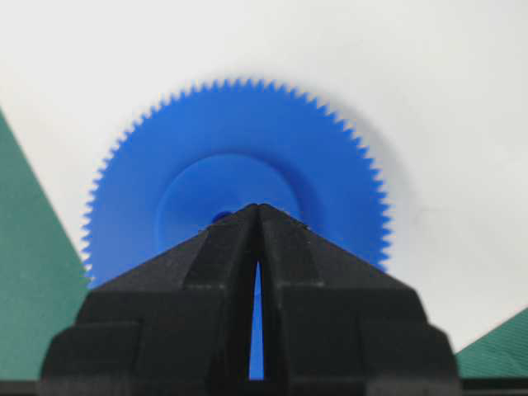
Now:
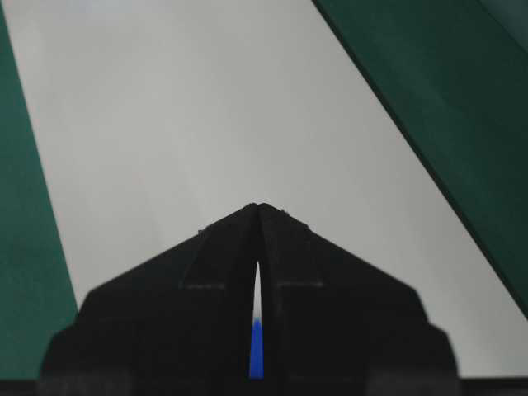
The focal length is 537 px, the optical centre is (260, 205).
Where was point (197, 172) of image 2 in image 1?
out of view
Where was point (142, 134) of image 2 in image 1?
out of view
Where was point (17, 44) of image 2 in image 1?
out of view
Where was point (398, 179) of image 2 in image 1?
out of view
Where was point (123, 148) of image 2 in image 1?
out of view
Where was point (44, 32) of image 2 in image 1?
out of view
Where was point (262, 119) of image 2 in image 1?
out of view
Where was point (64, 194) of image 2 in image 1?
out of view
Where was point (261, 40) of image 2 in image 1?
out of view
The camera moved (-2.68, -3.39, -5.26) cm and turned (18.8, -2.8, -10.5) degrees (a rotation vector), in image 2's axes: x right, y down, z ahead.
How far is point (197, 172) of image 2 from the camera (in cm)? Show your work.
In image 1: out of view, so can't triangulate
Depth by eye ≈ 35.8 cm
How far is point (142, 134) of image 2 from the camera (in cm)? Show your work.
In image 1: out of view, so can't triangulate
Depth by eye ≈ 37.8 cm
